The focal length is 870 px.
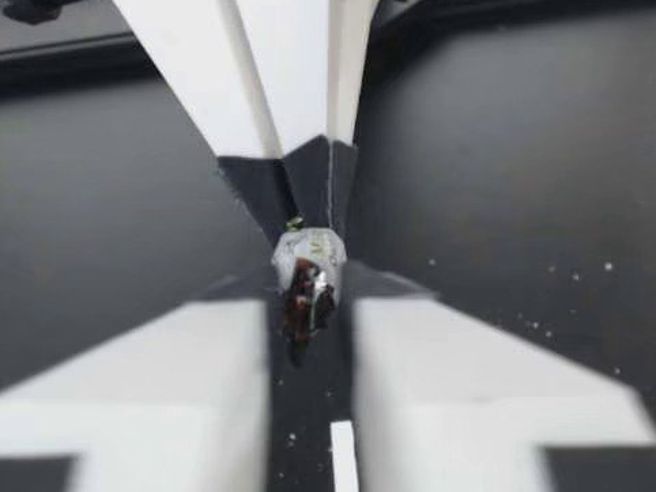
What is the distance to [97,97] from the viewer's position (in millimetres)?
600

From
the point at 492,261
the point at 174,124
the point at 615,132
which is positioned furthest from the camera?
the point at 174,124

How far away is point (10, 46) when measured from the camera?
26.47 inches

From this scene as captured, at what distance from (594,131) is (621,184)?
5.0 cm

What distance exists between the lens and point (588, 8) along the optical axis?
23.49 inches

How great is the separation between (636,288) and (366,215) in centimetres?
14.3

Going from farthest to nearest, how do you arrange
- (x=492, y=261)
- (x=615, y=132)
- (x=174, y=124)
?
1. (x=174, y=124)
2. (x=615, y=132)
3. (x=492, y=261)

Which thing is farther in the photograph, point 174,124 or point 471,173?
point 174,124

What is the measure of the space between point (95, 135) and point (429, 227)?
0.240 m

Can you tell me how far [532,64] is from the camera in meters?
0.556

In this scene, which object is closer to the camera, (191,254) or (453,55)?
(191,254)

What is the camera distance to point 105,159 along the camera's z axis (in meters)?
0.543

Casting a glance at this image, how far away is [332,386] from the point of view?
1.268 ft

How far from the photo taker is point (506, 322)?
40.1 centimetres

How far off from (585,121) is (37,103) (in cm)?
36.7

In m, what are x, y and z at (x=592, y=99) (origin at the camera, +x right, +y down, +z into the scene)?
(0.158, -0.088, 0.520)

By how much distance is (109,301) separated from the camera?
1.468ft

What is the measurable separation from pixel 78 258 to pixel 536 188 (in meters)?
0.252

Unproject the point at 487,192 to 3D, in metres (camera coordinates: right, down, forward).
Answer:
(0.086, -0.029, 0.470)

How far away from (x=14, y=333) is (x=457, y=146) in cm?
26.4

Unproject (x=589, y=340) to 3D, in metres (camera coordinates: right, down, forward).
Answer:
(0.117, 0.042, 0.388)

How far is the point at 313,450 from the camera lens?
363mm

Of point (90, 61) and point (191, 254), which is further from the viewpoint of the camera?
point (90, 61)
